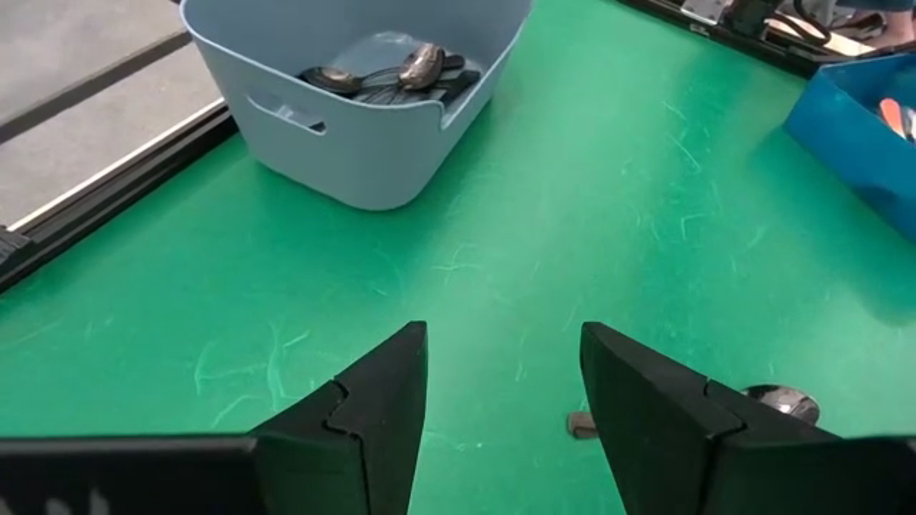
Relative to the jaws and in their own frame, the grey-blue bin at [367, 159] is 7.4 cm left, 1.4 cm up and 21.4 cm forward.
